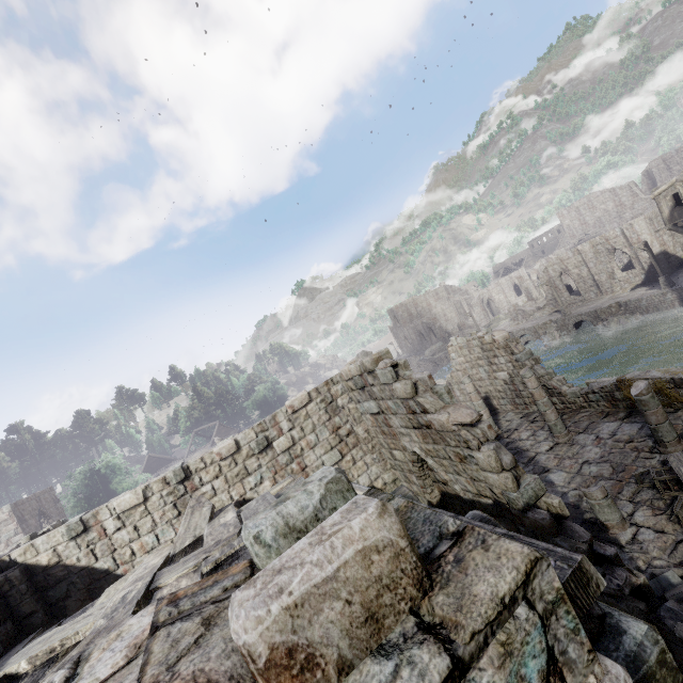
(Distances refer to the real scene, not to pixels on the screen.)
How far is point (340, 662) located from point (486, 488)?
729 centimetres

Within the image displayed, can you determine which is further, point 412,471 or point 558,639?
point 412,471

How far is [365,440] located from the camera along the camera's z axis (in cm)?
1121

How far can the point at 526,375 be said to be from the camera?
551 inches

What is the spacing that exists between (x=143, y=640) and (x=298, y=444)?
32.0 ft

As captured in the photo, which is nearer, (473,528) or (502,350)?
(473,528)

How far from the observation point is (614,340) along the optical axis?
31.0 metres

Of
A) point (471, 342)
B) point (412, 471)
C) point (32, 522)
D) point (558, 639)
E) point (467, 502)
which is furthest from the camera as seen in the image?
point (32, 522)

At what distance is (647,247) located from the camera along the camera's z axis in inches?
1214

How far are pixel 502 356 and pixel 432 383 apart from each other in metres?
11.9

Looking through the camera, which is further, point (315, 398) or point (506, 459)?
point (315, 398)

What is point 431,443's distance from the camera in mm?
8352

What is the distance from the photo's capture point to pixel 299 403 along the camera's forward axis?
10977 mm

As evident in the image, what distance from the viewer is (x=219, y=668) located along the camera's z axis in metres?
1.04

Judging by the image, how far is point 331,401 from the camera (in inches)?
452

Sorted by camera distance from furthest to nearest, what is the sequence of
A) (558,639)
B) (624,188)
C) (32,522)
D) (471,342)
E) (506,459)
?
(624,188), (32,522), (471,342), (506,459), (558,639)

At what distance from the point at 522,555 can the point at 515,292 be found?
8087cm

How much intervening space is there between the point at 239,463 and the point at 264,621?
32.1 feet

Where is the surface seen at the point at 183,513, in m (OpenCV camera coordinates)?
(-4.31, 4.68, 9.28)

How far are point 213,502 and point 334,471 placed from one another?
30.8ft

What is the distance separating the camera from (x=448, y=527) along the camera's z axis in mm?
1476

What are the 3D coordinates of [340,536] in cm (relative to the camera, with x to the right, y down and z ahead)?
(0, 67, 117)

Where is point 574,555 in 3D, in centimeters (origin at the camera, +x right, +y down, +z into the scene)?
(117, 107, 171)
